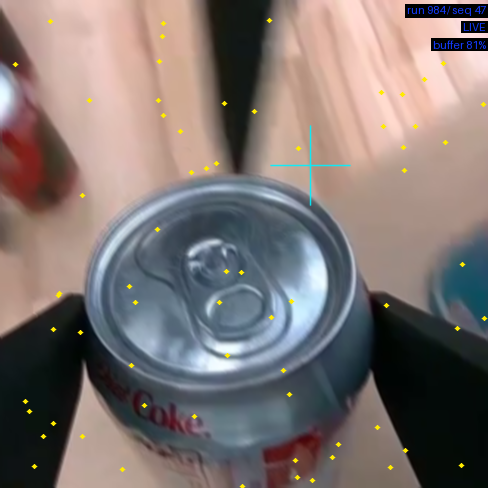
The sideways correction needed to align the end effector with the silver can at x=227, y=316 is 0.3 cm left.
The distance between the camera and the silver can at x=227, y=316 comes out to 8.9 cm.
